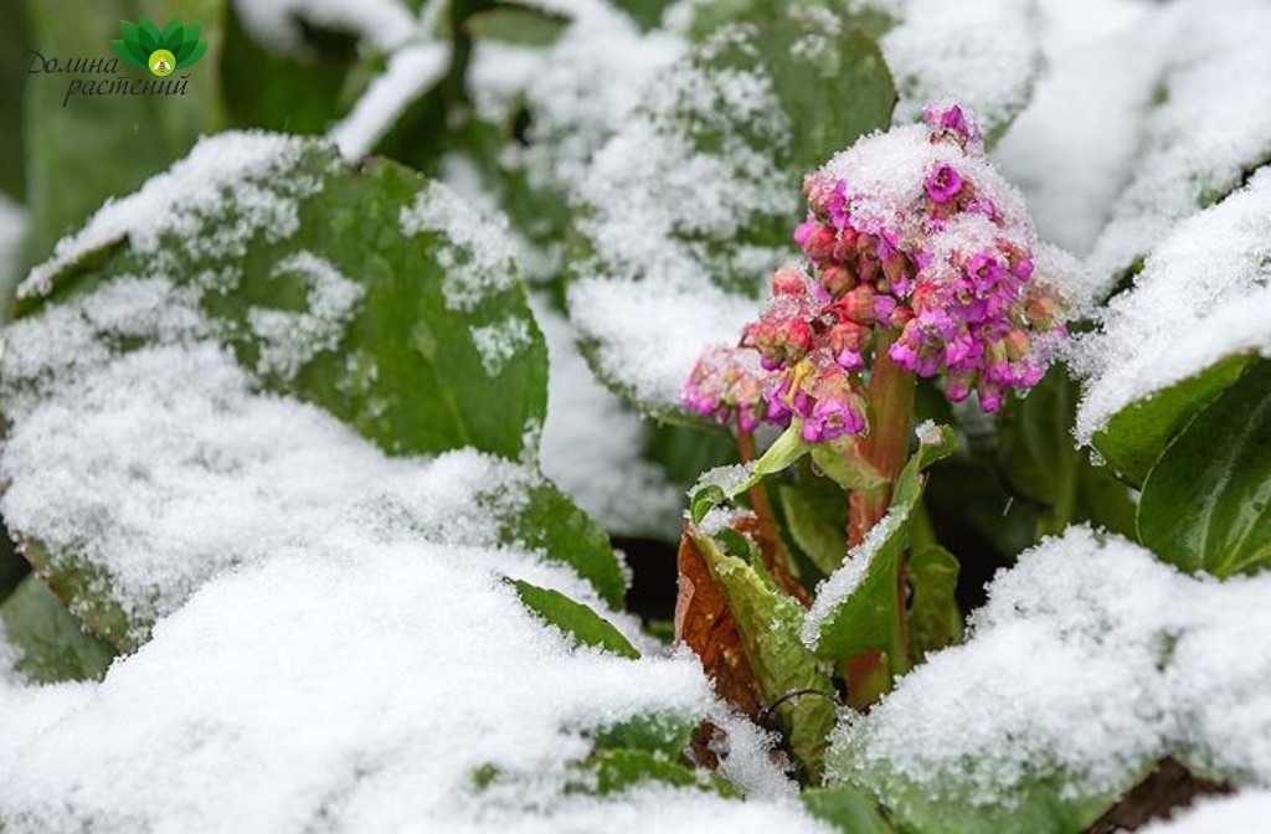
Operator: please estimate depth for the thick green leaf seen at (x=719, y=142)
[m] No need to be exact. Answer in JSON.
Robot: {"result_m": 0.63}
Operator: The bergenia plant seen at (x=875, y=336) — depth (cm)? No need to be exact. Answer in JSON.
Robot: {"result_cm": 53}
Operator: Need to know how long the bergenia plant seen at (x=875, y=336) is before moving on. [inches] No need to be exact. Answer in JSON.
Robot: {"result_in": 6}
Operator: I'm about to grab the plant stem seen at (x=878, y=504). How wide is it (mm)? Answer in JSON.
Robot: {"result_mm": 9}
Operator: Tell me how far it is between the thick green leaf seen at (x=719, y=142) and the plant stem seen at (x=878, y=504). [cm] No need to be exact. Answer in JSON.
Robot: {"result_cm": 14}
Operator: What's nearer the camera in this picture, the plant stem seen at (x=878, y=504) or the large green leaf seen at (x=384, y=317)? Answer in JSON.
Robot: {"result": "plant stem"}
